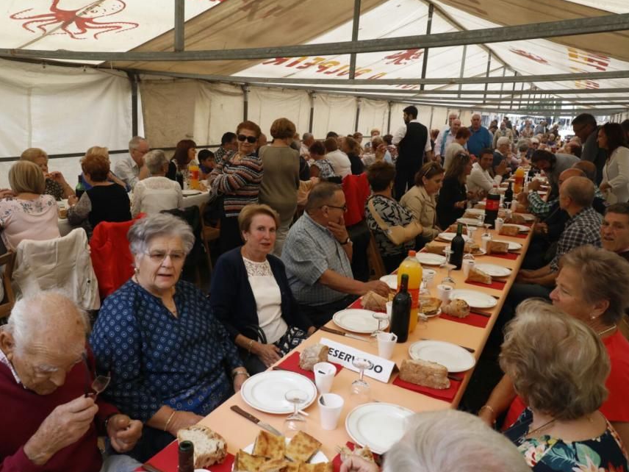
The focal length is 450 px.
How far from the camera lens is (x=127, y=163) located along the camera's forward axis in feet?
19.6

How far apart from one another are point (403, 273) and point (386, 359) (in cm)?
42

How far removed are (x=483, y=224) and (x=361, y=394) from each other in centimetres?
348

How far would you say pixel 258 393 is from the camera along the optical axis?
5.29ft

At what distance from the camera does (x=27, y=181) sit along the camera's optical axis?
342cm

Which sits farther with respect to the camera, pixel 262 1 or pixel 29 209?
pixel 262 1

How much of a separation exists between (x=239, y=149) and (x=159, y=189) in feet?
3.24

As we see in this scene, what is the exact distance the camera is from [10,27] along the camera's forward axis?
408 centimetres

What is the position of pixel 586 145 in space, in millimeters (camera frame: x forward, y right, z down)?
(6659, 3941, -1319)

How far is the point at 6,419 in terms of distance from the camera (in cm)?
127

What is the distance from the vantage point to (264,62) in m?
6.80

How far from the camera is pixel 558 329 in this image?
4.42 ft

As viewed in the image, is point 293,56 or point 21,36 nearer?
point 293,56

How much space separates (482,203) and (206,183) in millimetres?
3741

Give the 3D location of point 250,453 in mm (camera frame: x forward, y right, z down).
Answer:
(1280, -185, 632)

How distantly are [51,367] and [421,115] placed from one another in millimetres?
19998

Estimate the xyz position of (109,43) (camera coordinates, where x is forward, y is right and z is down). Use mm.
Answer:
(4930, -2302, -2168)

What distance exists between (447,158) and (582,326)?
5.96 m

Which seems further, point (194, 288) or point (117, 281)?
point (117, 281)

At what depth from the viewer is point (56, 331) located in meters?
1.32

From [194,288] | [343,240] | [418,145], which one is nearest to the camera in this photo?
[194,288]

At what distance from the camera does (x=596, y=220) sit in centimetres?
354

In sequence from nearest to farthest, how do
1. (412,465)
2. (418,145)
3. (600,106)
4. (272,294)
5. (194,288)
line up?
(412,465) < (194,288) < (272,294) < (418,145) < (600,106)
